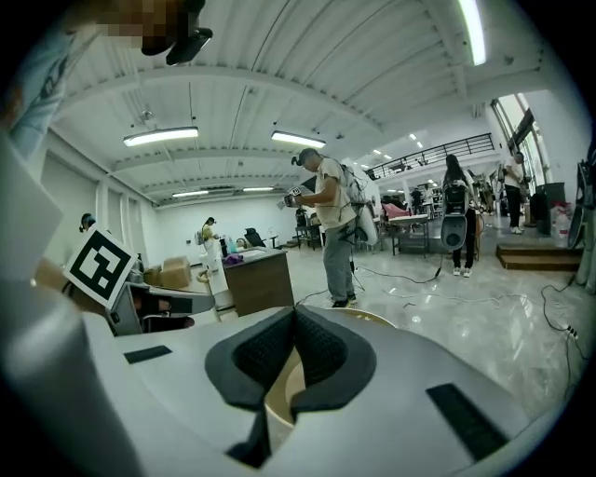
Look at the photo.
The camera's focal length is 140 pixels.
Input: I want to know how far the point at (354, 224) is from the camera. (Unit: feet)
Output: 4.0
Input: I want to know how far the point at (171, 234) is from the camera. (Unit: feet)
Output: 12.9
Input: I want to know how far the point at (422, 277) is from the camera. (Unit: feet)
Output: 4.9
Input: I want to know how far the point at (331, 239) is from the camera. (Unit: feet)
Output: 4.0
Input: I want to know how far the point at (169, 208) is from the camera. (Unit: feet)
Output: 12.7
